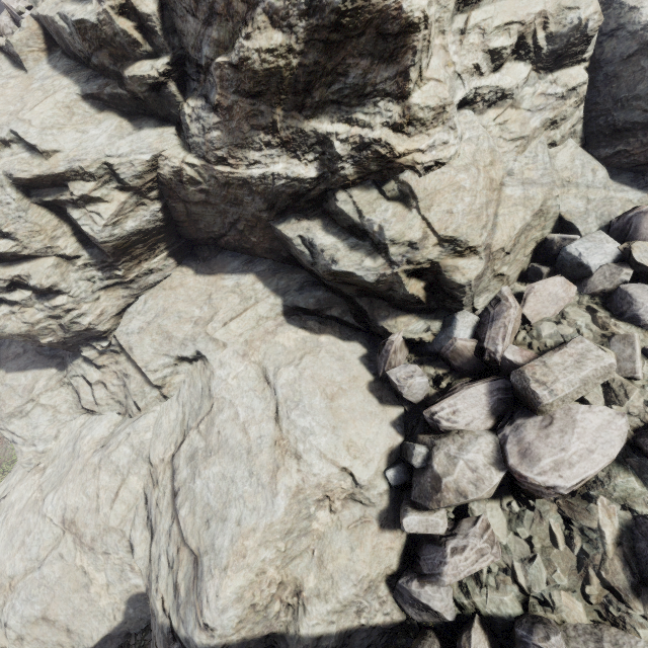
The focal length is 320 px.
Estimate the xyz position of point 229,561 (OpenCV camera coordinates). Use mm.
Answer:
(-1236, 3100, 4230)

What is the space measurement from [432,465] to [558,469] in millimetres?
1315

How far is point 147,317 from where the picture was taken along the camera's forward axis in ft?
22.5

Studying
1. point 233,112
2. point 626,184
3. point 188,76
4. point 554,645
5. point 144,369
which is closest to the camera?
point 554,645

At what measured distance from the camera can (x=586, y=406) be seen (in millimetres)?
3789

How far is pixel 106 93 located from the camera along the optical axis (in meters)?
4.99

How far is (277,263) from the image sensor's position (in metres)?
6.52

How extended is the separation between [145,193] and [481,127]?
17.7 feet

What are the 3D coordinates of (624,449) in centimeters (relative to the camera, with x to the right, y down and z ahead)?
(329, 137, 355)

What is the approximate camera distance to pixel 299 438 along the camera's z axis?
496cm

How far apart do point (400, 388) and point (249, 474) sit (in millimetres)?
2629

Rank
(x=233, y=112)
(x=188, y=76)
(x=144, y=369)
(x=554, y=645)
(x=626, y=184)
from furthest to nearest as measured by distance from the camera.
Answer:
(x=144, y=369), (x=626, y=184), (x=188, y=76), (x=233, y=112), (x=554, y=645)

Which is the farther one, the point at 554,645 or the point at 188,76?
the point at 188,76

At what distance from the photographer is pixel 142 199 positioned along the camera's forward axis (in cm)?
555

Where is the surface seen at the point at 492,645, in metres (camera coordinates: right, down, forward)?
(1.98, 3.78, 3.81)

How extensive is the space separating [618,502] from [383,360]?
3.17 metres

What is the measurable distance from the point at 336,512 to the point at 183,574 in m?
2.45

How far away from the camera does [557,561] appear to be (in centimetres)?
366

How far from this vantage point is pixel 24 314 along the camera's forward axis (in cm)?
637

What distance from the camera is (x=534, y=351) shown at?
441 centimetres

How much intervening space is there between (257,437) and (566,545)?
13.6 ft

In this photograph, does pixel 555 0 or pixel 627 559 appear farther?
pixel 555 0

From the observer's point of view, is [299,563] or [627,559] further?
[299,563]
